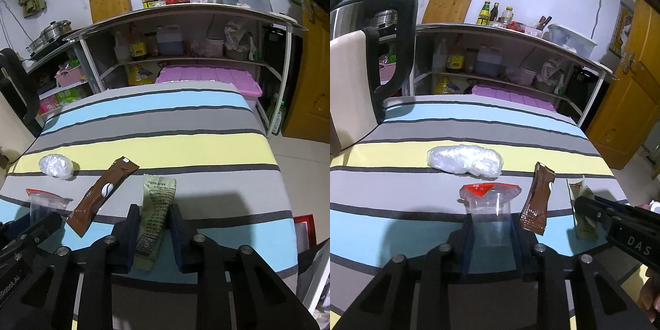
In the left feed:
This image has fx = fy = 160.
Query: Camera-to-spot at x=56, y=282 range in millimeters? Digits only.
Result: 38
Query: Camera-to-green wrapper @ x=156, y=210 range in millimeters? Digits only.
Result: 116
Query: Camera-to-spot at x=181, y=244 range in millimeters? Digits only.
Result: 74
